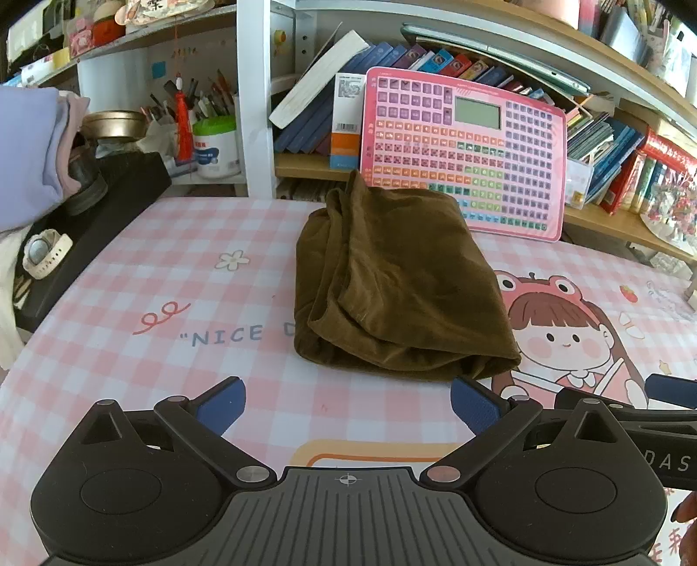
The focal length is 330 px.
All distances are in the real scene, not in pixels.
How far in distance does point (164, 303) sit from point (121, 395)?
4.31 inches

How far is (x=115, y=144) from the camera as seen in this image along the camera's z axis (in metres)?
0.446

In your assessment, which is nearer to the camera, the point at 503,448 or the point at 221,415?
the point at 503,448

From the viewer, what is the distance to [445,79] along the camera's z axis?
35.4 cm

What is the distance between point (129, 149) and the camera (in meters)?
0.459

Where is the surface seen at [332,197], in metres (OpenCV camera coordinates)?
(-0.018, -0.108, 0.329)

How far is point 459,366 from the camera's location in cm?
24.0

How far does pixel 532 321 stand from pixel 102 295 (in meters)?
0.473

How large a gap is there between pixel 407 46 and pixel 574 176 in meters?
0.392

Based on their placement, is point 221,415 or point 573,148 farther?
point 573,148

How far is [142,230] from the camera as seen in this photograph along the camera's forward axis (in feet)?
1.283

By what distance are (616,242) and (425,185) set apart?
1.333 feet

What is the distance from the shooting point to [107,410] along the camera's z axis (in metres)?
0.070

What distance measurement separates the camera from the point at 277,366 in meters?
0.249

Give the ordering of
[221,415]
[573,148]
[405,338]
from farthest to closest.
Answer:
[573,148]
[405,338]
[221,415]

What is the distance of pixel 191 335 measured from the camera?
265 millimetres

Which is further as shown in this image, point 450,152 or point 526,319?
point 450,152

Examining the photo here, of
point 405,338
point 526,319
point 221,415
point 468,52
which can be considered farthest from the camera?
point 468,52

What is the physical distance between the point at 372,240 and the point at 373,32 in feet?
1.672

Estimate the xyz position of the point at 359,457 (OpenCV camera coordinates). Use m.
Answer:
(0.007, 0.105, 0.199)

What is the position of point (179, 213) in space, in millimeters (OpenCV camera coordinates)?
(-251, -129, 424)

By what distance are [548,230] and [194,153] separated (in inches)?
23.18

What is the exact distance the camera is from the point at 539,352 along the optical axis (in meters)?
0.270
